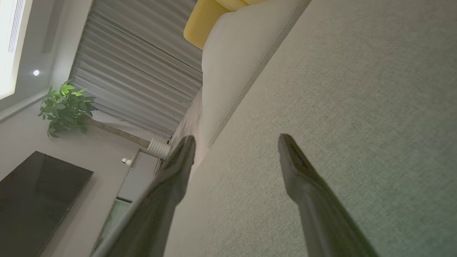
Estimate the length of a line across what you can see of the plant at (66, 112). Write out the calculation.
Physical size ≈ 72.4 cm
Endpoints: (55, 137), (75, 92)
Size in pixels = √((75 - 55)² + (137 - 92)²) = 49 px
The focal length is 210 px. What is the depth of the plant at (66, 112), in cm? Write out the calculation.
Distance = focal length × physical size / size in pixels = 210 × 72.4 / 49 = 310.3 cm
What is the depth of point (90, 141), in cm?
317.7
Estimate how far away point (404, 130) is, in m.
0.134
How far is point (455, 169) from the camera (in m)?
0.105
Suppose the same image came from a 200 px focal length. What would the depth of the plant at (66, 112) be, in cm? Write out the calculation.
Distance = focal length × physical size / size in pixels = 200 × 72.4 / 49 = 295.5 cm
